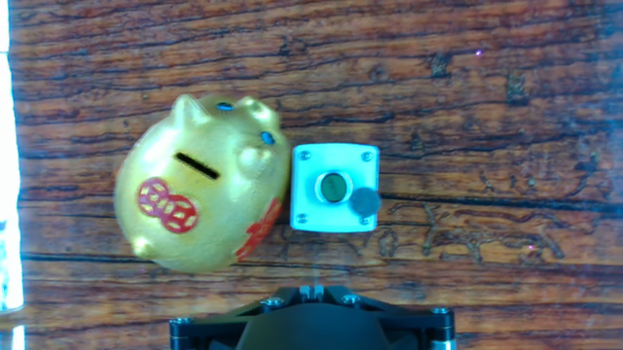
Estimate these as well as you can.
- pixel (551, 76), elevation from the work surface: 0 millimetres
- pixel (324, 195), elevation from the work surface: 88 millimetres
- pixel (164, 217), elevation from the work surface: 123 millimetres
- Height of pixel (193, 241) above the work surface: 115 millimetres
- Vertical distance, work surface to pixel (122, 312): 0 millimetres
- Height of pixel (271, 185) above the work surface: 92 millimetres
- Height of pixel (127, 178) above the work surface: 109 millimetres
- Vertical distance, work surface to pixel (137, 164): 111 millimetres
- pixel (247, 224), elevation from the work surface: 99 millimetres
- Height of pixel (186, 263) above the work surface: 98 millimetres
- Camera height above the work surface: 444 millimetres
